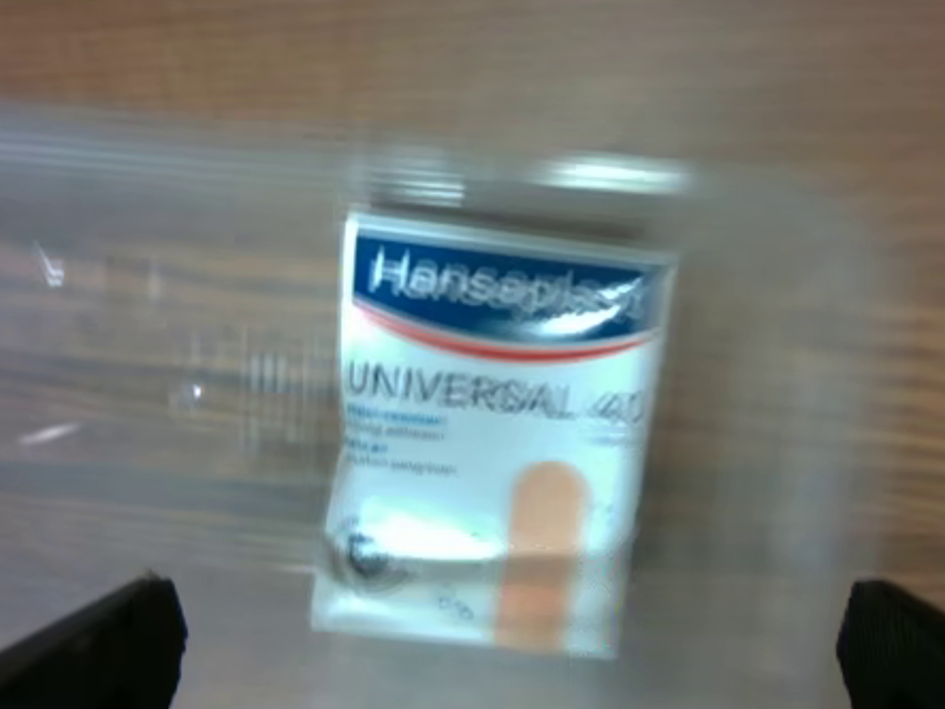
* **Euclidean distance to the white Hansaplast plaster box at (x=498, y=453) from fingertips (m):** 0.077
